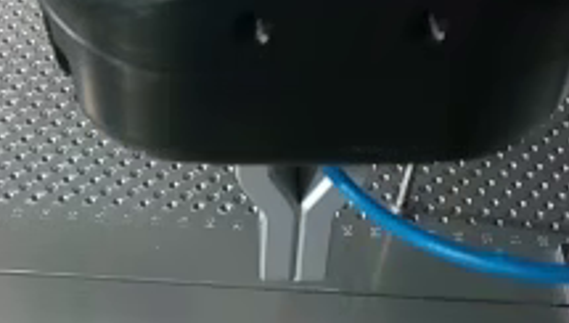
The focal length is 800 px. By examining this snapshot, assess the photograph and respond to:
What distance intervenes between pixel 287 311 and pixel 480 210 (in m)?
0.17

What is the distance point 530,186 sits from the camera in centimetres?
62.8

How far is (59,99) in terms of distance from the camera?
65.6 cm

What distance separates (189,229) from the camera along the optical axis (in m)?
0.57

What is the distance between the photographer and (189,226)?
1.876ft

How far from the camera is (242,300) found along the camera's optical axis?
20.90 inches

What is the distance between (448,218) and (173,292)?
0.21 meters

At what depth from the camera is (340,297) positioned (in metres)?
0.54

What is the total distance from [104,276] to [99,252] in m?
0.02

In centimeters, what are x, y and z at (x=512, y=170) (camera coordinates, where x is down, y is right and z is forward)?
(0.8, 17.6, 63.9)

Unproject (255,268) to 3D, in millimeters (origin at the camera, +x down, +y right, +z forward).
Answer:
(74, -20, 550)

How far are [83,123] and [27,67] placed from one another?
0.281ft

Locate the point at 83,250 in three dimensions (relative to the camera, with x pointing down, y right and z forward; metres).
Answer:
(0.061, -0.140, 0.549)

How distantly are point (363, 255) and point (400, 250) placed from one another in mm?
28

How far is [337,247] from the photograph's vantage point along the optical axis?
0.57 metres

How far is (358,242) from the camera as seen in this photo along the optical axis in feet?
1.89

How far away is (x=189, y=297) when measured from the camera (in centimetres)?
52.8

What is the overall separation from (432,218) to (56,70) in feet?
1.10
